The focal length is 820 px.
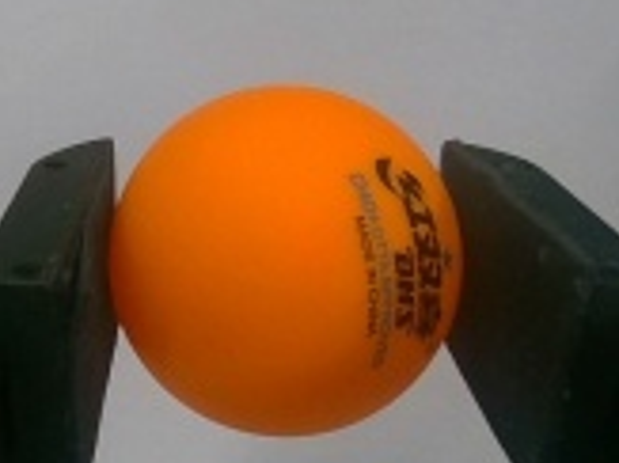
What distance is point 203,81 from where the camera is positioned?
28.5 centimetres

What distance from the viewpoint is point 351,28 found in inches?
12.36

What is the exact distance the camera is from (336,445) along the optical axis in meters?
0.238

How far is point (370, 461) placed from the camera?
0.239 metres

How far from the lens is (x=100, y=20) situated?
0.286 m

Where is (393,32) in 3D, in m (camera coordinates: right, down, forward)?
(0.031, -0.076, 0.319)

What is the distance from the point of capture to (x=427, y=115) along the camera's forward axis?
30.3 cm

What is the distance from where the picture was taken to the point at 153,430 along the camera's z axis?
8.86 inches

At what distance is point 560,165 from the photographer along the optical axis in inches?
12.16

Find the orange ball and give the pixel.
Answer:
(286, 259)
